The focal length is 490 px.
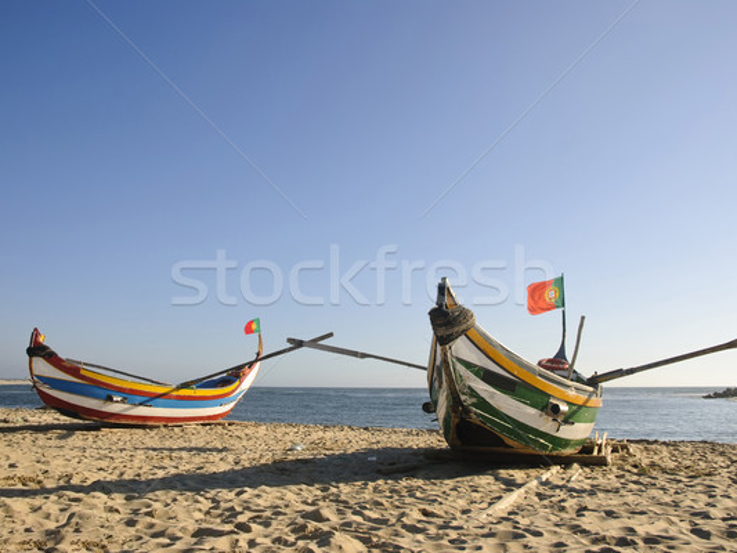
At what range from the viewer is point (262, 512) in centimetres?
477

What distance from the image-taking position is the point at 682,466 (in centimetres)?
850

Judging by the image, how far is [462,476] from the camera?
6993 millimetres

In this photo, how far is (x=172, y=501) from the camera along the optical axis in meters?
5.13

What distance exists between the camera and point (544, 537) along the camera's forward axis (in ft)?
13.0

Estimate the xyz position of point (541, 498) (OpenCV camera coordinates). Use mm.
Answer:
(1976, 2548, 5662)

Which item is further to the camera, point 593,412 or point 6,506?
point 593,412

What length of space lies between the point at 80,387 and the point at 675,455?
14.0 m

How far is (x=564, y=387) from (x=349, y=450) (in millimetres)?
4861

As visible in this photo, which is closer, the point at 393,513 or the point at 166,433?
the point at 393,513

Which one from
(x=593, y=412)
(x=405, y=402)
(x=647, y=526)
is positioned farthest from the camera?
(x=405, y=402)

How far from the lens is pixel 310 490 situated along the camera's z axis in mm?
5983

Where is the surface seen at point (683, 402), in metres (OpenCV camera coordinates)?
(31.38, 12.68, 49.47)

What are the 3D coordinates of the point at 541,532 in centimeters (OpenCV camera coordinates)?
(142, 212, 408)

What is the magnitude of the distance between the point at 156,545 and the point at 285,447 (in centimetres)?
727

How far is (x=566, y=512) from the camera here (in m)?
4.94

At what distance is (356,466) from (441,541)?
4346 mm

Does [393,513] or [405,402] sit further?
[405,402]

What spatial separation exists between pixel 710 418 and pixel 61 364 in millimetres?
32719

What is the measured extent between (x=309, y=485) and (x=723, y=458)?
8522mm

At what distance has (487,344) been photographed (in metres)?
7.02

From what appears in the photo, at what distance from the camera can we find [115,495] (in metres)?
5.22

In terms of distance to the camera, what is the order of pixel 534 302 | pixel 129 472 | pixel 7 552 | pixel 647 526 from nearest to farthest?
pixel 7 552 → pixel 647 526 → pixel 129 472 → pixel 534 302
